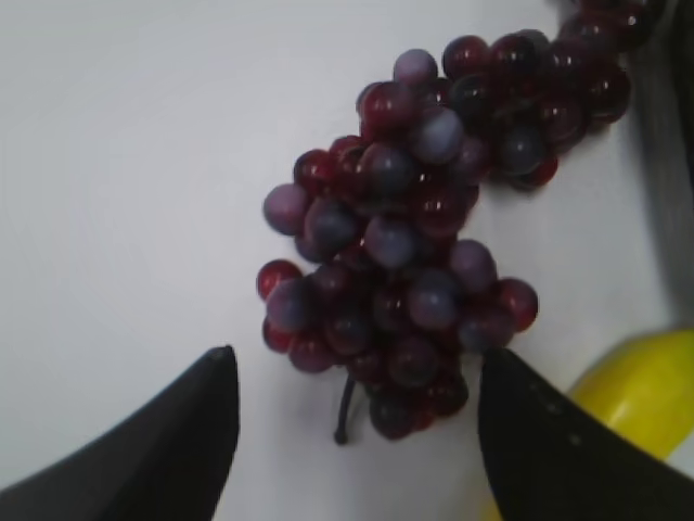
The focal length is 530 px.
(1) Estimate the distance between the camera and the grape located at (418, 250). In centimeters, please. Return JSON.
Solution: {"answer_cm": 17.3}
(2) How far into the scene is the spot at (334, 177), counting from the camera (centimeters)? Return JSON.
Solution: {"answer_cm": 18.0}
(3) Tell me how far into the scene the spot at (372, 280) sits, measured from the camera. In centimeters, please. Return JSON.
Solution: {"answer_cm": 18.4}
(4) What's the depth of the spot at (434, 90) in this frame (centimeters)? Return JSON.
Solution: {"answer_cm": 18.6}
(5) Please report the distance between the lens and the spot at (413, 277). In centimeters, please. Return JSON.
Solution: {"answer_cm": 17.5}
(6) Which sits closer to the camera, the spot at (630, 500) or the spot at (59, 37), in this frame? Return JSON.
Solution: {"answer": "spot at (630, 500)"}
